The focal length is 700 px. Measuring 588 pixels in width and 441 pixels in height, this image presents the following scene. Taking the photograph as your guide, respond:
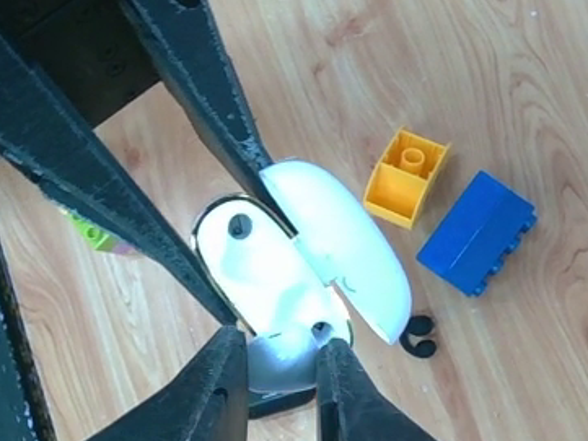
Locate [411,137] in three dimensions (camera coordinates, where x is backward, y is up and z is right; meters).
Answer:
(-0.418, 0.049, 0.070)

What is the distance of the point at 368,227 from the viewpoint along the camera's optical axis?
16.8cm

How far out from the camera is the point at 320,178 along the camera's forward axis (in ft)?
0.549

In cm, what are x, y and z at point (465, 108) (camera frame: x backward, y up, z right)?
(-44.5, 7.0, 10.8)

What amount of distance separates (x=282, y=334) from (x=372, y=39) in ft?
1.103

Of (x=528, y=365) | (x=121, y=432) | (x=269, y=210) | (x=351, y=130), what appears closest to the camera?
(x=121, y=432)

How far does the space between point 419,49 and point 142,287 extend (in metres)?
0.242

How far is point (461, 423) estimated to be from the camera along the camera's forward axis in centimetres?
42.0

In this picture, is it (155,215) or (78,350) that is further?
(78,350)

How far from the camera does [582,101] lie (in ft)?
1.407

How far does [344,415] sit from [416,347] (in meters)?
0.343

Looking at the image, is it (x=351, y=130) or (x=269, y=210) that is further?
(x=351, y=130)

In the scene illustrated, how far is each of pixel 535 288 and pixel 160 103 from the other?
0.278 metres

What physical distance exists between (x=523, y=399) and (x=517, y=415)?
1.1 cm

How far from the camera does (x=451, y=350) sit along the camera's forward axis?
42.7 centimetres

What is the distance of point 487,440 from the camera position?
41.5 centimetres

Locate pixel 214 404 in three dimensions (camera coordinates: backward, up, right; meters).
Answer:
(-0.100, -0.027, -0.012)

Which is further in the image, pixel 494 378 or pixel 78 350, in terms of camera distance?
pixel 78 350

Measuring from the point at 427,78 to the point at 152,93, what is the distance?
0.620ft

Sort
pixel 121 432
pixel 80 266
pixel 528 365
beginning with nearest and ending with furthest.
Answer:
pixel 121 432, pixel 528 365, pixel 80 266

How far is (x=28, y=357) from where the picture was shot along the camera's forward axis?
50.1 centimetres

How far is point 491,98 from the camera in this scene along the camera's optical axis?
0.442 metres

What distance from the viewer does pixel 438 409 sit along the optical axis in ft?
1.391
